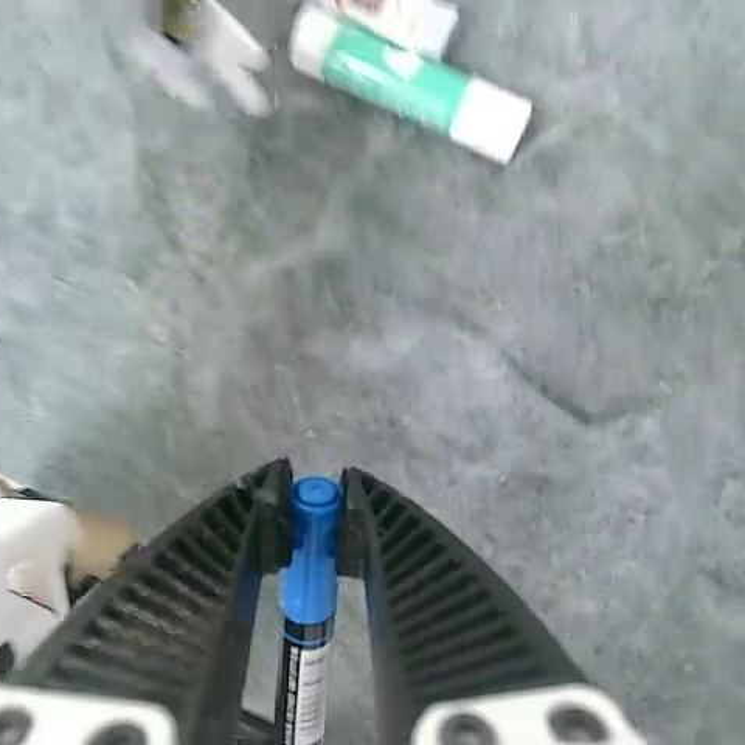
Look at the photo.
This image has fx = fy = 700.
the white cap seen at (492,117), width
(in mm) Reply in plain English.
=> Roughly 23 millimeters.
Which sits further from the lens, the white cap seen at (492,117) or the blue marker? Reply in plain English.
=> I think the white cap.
